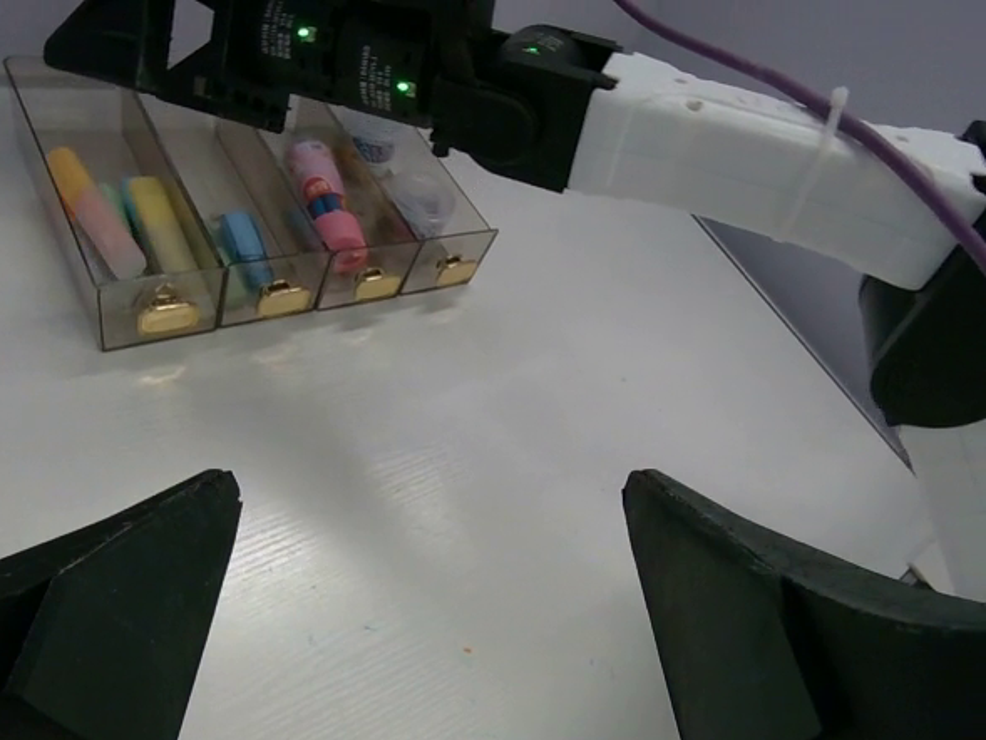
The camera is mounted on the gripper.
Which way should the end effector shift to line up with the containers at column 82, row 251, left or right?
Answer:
left
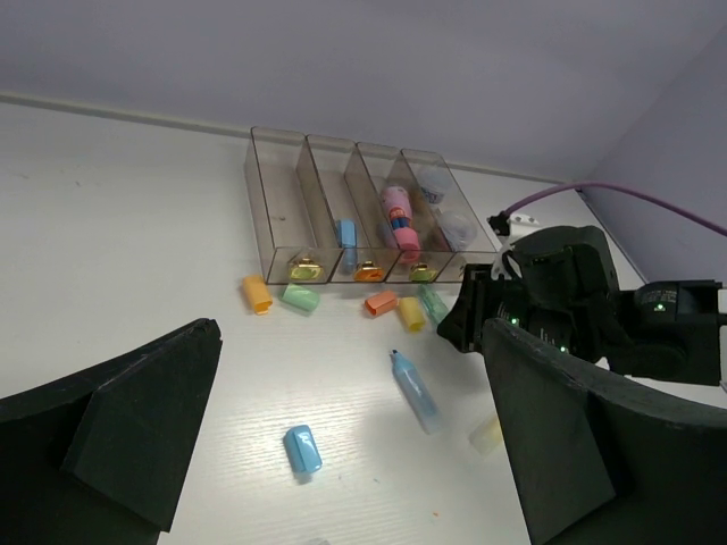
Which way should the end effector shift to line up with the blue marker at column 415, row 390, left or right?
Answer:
right
